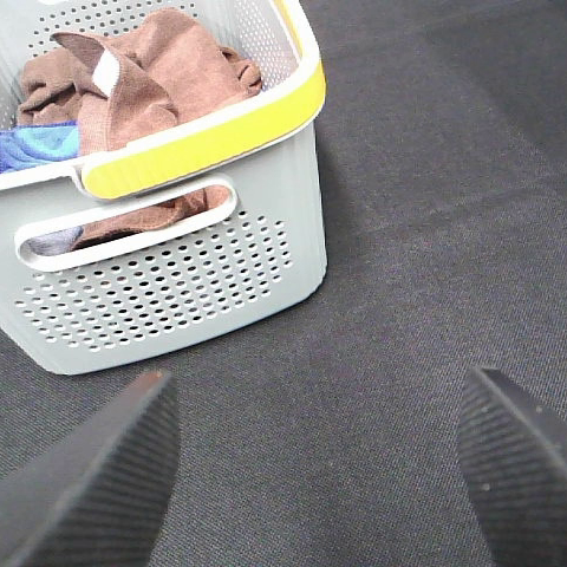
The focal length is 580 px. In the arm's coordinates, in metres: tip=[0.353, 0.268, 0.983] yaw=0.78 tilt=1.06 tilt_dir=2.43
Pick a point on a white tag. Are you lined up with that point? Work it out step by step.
White tag: pixel (112, 78)
Where the gripper would land if lowered straight down: below the image
Gap right in the image ≈ -0.184 m
Gap up in the image ≈ 0.367 m
Image right, in the arm's axes = (cos(yaw), sin(yaw)) = (cos(0.78), sin(0.78)) = (0.711, 0.703)
Image up, in the arm's axes = (-sin(yaw), cos(yaw)) = (-0.703, 0.711)
Move = gap right × image right + gap up × image up = -0.184 × (0.711, 0.703) + 0.367 × (-0.703, 0.711) = (-0.389, 0.132) m
New position = tip + move = (0.353, 0.268) + (-0.389, 0.132) = (-0.036, 0.400) m
Distance to move = √((-0.389)² + 0.132²) = 0.411 m
Lined up (within 0.02 m)? 0.411 ≥ 0.02, so no
